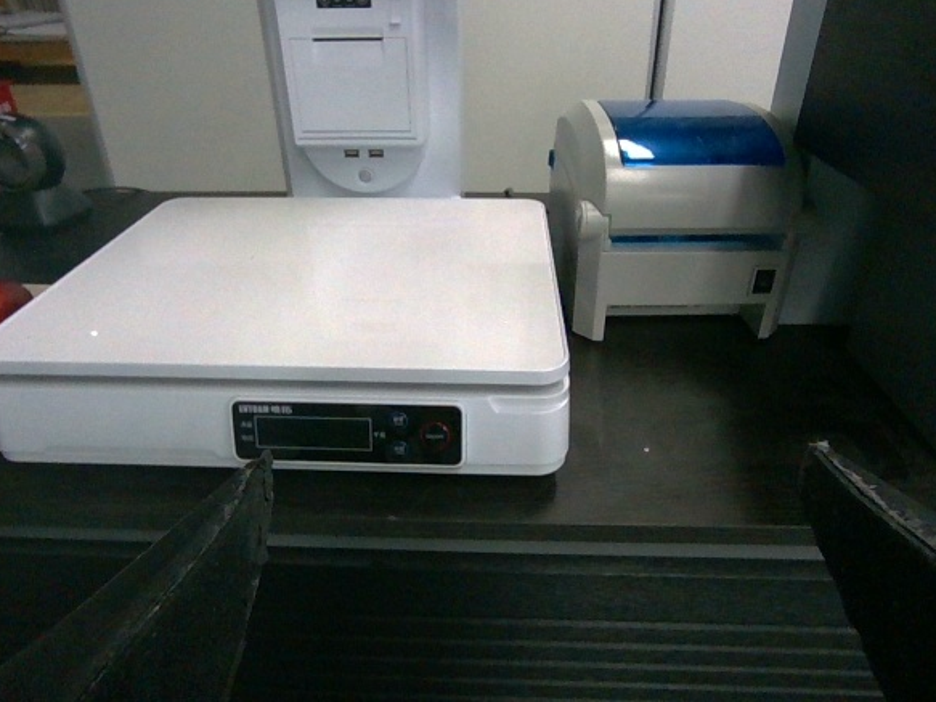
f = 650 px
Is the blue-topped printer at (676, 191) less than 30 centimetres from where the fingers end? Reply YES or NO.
NO.
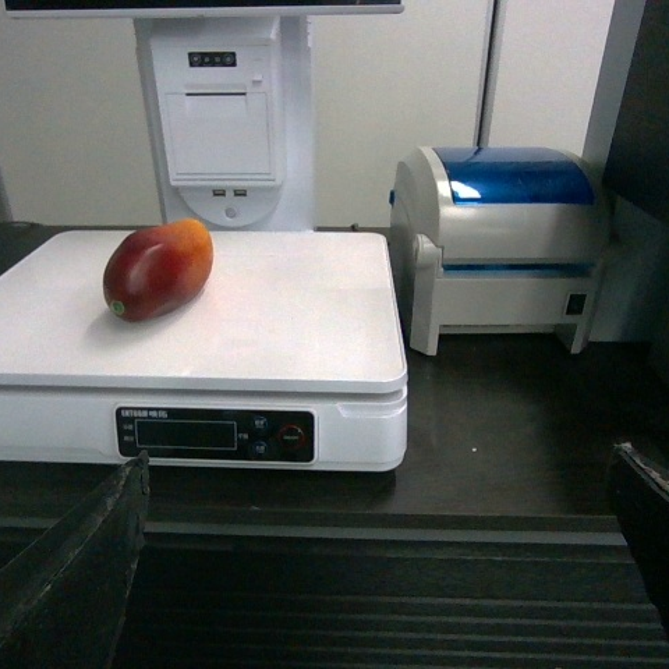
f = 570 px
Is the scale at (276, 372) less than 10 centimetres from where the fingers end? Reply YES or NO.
NO.
